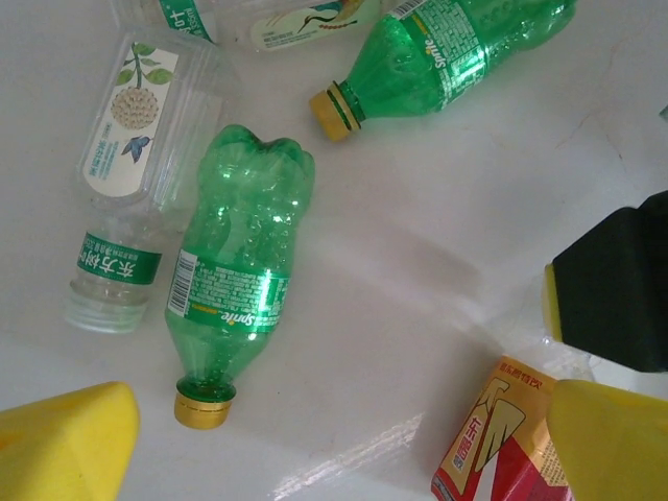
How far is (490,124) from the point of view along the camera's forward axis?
0.270m

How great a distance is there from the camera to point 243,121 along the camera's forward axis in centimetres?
26.2

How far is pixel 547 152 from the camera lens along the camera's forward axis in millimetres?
270

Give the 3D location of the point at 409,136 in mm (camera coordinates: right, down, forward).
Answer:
(49, -74, 267)

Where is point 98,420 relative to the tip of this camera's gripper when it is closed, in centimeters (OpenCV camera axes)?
(-4.8, -0.1, -1.3)

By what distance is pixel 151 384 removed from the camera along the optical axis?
246 millimetres

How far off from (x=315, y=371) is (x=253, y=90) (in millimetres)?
183

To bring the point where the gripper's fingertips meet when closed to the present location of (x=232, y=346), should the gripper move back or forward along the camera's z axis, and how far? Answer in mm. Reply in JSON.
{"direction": "forward", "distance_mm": 110}

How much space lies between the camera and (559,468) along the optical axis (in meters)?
0.195

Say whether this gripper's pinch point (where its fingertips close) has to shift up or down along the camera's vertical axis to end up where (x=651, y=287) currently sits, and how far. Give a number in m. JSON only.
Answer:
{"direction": "up", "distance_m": 0.022}

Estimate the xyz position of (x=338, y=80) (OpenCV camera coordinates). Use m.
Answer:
(0.003, -0.110, 0.267)

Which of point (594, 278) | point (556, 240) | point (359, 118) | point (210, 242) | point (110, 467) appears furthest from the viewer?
point (556, 240)

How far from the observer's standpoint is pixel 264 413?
0.814 ft

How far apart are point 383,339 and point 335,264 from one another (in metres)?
0.055

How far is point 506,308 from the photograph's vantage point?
260 mm

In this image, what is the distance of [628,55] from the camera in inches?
10.96

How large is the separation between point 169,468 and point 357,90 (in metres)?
0.249

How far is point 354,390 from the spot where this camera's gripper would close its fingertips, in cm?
16.7

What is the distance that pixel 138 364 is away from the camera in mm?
247

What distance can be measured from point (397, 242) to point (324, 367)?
90mm

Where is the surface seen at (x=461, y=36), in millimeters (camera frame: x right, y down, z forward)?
(66, -112, 212)

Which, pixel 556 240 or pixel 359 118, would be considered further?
pixel 556 240

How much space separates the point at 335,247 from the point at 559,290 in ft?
0.424

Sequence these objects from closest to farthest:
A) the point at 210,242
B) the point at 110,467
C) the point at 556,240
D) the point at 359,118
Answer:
the point at 110,467, the point at 210,242, the point at 359,118, the point at 556,240

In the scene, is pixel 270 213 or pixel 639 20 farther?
pixel 639 20

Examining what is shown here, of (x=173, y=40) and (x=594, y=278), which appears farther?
(x=173, y=40)

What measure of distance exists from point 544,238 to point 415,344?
109 mm
